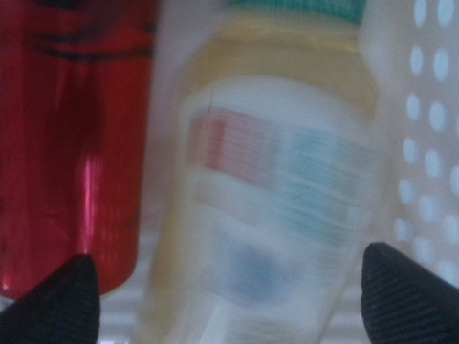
Looking at the tea bottle located at 267,190, you'd find the gripper off to the left in this shot.
Side of the gripper the can located at 57,143 is on (as seen in the image): left
